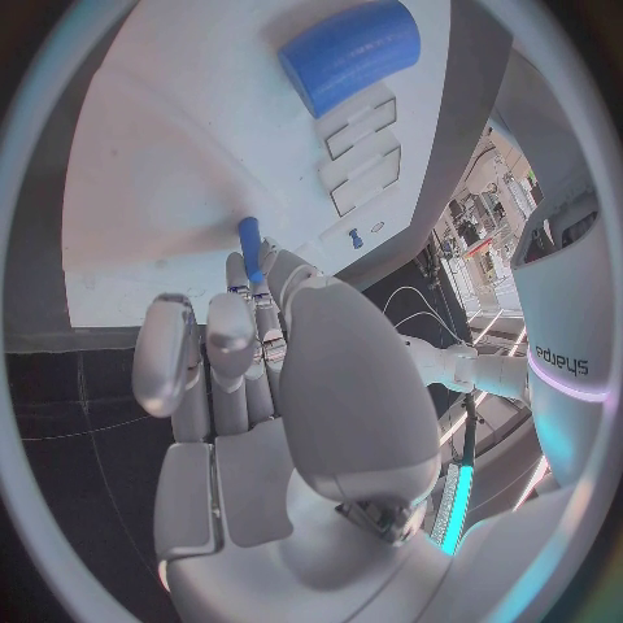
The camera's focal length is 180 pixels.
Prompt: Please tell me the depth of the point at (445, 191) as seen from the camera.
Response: 9.3 in.

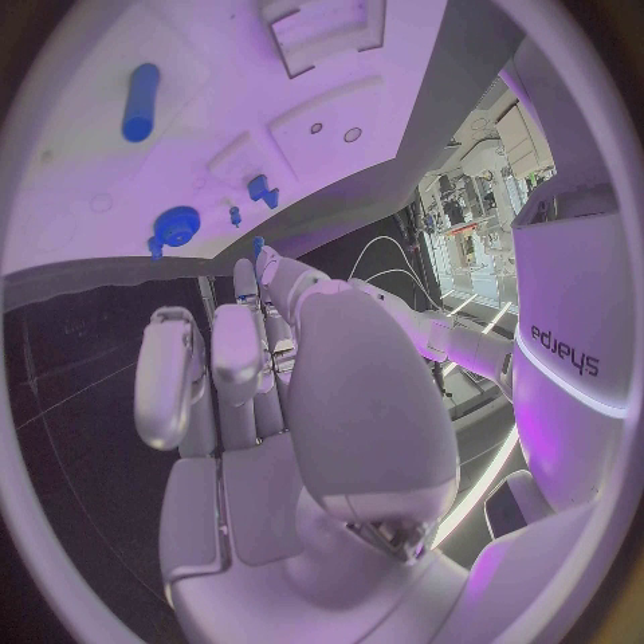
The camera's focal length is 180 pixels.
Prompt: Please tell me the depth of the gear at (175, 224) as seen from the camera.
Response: 6.3 in.

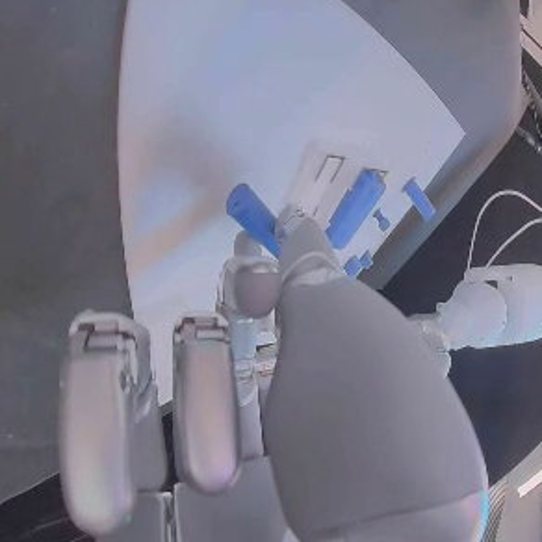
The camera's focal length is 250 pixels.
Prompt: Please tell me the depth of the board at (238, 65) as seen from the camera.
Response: 3.7 in.

